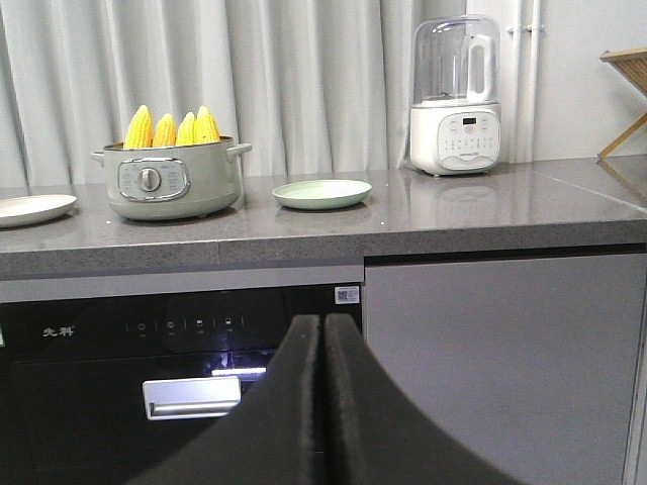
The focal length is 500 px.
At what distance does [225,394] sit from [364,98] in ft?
2.721

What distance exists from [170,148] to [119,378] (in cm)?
39.5

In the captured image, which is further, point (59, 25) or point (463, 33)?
point (59, 25)

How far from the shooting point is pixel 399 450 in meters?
0.067

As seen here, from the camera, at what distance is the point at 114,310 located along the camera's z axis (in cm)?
81.6

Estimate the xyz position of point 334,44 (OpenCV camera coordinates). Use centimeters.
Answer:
(2.5, -47.5, 131.4)

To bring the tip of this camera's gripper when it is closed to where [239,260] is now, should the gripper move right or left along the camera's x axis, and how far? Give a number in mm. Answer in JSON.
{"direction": "left", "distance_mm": 133}

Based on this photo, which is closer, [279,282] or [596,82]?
[279,282]

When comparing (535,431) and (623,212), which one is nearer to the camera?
(623,212)

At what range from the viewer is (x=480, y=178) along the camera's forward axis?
1.170 m

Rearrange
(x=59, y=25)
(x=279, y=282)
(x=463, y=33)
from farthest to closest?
(x=59, y=25) > (x=463, y=33) > (x=279, y=282)

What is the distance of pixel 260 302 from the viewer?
0.818 meters

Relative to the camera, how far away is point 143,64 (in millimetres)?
1322

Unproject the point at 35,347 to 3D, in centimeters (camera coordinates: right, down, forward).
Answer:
(-47.0, 19.5, 82.9)

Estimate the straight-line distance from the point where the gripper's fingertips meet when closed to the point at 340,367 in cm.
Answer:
2.9

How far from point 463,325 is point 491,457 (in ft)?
0.869

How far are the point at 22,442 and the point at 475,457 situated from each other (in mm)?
1031

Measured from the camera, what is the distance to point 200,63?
1312mm

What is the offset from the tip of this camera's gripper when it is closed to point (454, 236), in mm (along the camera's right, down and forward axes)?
(200, -16, 658)

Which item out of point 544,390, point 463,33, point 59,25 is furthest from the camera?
point 59,25

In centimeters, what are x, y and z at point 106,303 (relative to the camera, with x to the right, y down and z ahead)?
(-34.8, 12.2, 81.2)

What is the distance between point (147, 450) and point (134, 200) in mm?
436

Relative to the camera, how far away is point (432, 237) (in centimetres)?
77.9

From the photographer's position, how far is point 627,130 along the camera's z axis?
1351mm

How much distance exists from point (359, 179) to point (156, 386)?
66.0 cm

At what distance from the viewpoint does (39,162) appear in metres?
1.376

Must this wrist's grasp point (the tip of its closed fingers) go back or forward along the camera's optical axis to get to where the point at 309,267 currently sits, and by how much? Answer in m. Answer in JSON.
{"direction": "forward", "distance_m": 0.679}
